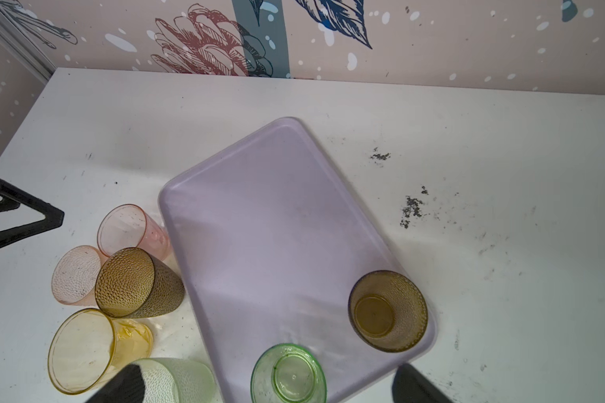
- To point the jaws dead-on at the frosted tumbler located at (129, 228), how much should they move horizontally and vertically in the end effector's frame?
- It's 19.7 centimetres left and 8.9 centimetres down in the gripper's frame.
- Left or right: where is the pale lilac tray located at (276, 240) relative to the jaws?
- I'm going with right.
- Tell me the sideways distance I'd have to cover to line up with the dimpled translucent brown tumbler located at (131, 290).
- Should be 17.0 centimetres left.
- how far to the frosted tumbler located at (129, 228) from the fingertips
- About 35.4 centimetres straight-line.
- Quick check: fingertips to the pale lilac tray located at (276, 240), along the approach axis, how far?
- 28.0 centimetres along the approach axis.
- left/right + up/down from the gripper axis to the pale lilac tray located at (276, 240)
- Shift 1.5 centimetres right and 10.8 centimetres down.
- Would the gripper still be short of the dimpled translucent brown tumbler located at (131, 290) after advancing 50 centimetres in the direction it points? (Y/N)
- N
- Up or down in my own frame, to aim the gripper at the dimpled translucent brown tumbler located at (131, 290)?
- The gripper should go down.
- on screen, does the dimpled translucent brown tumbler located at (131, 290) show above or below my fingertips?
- In the frame, the dimpled translucent brown tumbler located at (131, 290) is above the fingertips.
